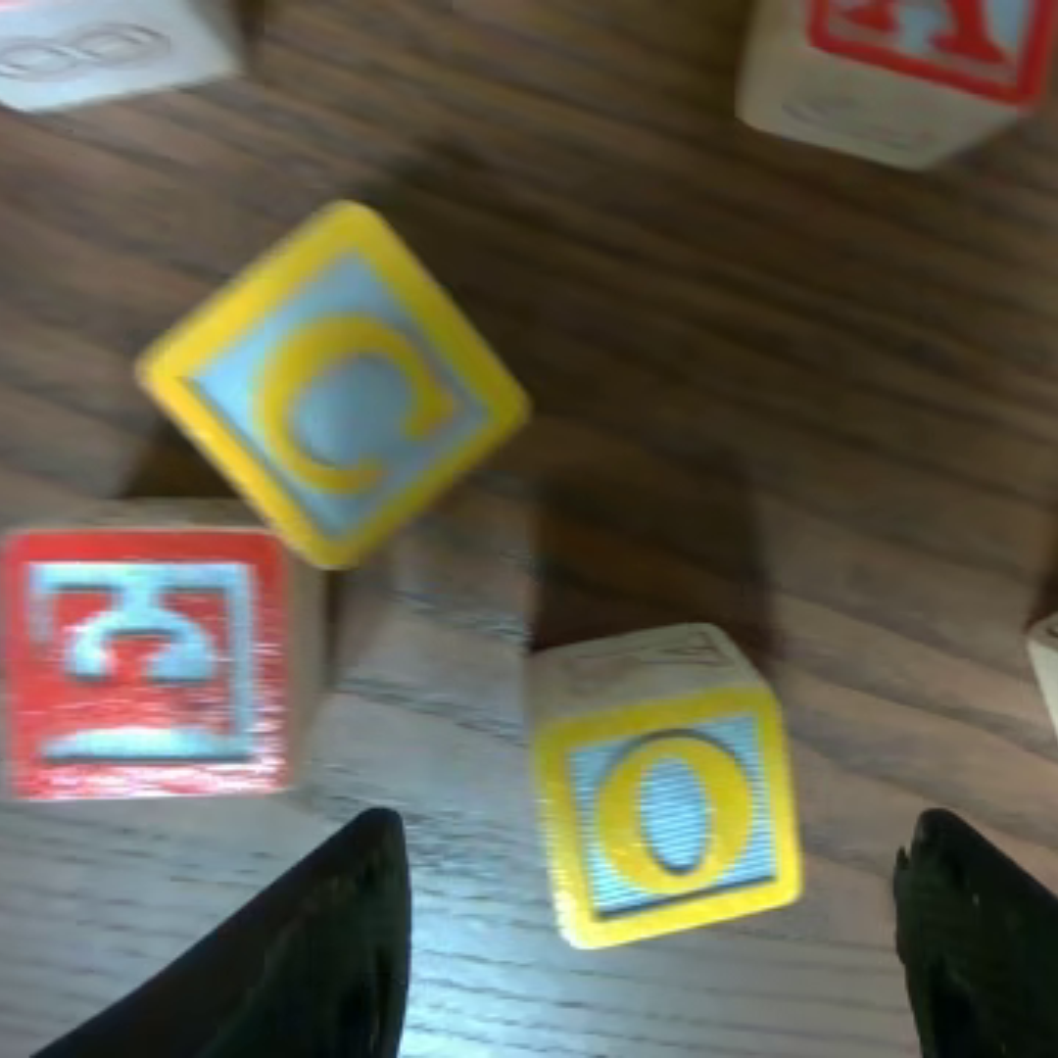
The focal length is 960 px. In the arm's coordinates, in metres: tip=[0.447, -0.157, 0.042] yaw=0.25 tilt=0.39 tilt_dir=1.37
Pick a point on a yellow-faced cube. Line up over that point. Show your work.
Yellow-faced cube: pixel (330, 380)
Going straight down, the gripper lands at: (613, 800)
Gap right in the picture ≈ -0.031 m
Gap up in the picture ≈ 0.048 m
Picture right, in the arm's axes = (cos(yaw), sin(yaw)) = (cos(0.25), sin(0.25)) = (0.969, 0.247)
Picture up, in the arm's axes = (-sin(yaw), cos(yaw)) = (-0.247, 0.969)
Move = gap right · picture right + gap up · picture up = -0.031 · (0.969, 0.247) + 0.048 · (-0.247, 0.969) = (-0.042, 0.039) m
New position = tip + move = (0.447, -0.157) + (-0.042, 0.039) = (0.405, -0.118) m
Distance to move = √((-0.042)² + 0.039²) = 0.057 m
Lined up already (within 0.02 m)? 0.057 ≥ 0.02, so no
